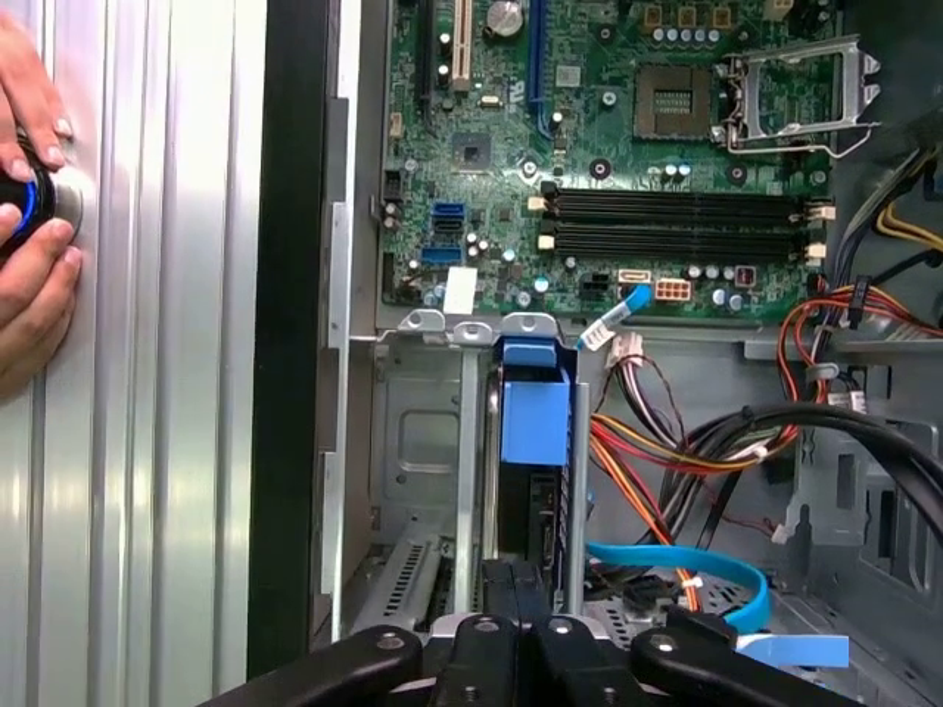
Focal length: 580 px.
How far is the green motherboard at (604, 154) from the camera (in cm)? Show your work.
True size ≈ 24.2 cm
Edge pixels: (387, 148), (829, 162)
Size in pixels = √((829 − 387)² + (162 − 148)²) = 442 px
Depth = focal length × true size ÷ size in pixels = 580 × 24.2 ÷ 442 = 31.8 cm
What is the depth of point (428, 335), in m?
0.191
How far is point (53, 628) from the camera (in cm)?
35.7
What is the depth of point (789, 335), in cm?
32.1
